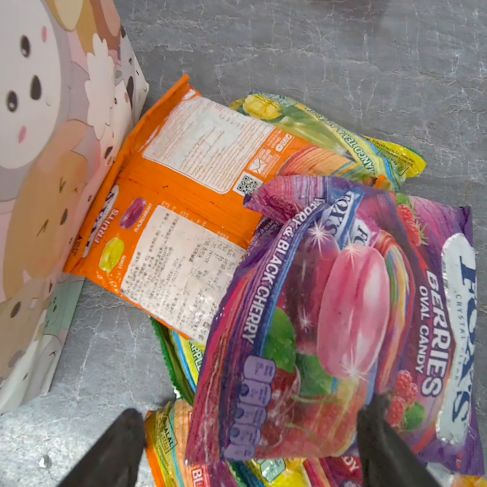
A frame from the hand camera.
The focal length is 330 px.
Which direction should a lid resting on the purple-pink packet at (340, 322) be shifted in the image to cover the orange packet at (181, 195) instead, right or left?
left
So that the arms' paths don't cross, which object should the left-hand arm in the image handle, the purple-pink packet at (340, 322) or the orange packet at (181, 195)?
the orange packet
